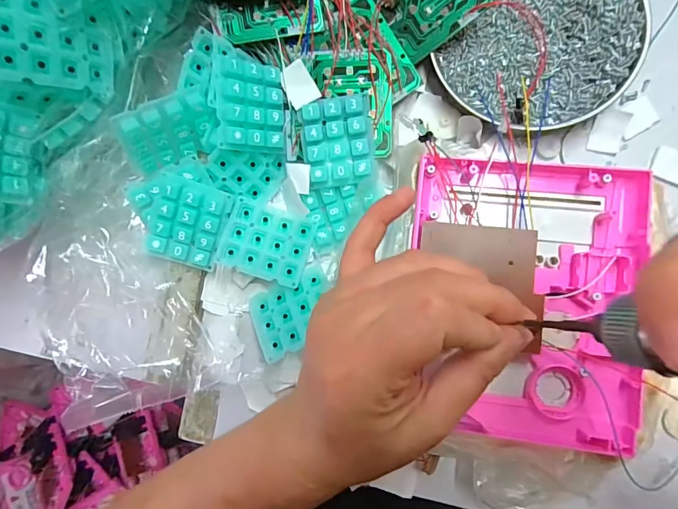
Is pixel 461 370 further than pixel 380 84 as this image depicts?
No

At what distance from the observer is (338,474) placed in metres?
0.18

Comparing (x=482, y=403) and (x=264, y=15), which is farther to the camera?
(x=264, y=15)

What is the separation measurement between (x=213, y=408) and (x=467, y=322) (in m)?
0.23

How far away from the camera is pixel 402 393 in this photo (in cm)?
16.3

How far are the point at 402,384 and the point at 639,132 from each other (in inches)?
10.19

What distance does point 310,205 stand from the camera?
294 millimetres

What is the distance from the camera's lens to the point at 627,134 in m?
0.28

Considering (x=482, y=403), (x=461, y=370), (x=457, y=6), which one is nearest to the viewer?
(x=461, y=370)

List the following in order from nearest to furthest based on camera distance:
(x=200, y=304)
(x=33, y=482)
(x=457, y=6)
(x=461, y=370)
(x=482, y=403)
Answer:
(x=461, y=370) → (x=482, y=403) → (x=457, y=6) → (x=200, y=304) → (x=33, y=482)

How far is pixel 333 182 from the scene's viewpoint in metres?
0.29

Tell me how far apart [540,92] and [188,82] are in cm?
23.5

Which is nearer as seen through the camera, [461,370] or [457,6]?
[461,370]

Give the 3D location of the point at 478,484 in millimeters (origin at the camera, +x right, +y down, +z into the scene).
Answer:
(83, 137, 249)

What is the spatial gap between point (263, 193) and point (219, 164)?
0.04 metres

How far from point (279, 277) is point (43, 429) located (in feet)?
2.98

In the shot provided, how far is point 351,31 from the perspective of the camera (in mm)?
280

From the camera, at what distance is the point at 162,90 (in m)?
0.27

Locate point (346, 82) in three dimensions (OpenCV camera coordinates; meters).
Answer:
(0.005, -0.118, 0.286)

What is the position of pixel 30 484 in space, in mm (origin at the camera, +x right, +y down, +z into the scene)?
(-675, 503, 913)

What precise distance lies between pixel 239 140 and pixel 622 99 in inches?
10.38

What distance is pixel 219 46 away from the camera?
0.890 feet

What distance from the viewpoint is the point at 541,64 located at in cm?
28.2
